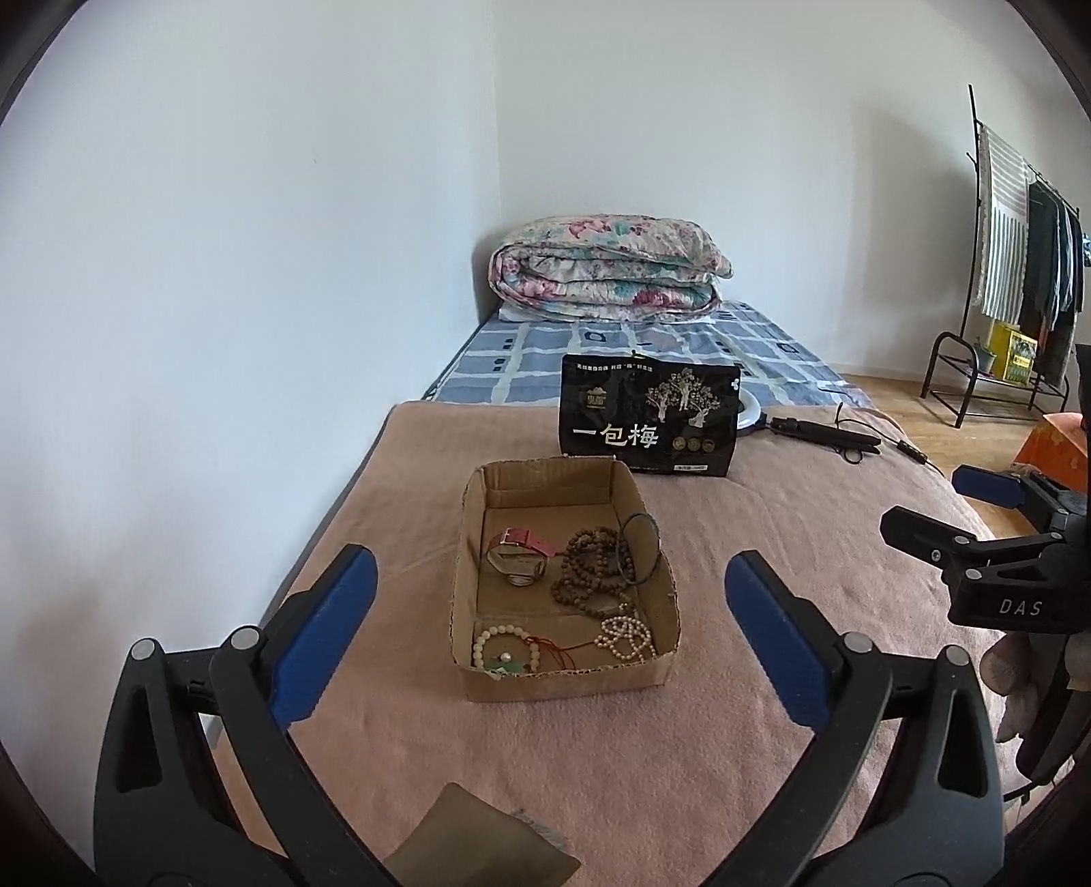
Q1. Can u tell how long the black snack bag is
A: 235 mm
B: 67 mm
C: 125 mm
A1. A

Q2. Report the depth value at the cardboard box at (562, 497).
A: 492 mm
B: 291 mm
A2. A

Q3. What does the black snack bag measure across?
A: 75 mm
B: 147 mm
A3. B

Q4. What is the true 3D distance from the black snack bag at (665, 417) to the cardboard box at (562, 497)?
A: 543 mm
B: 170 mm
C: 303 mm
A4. B

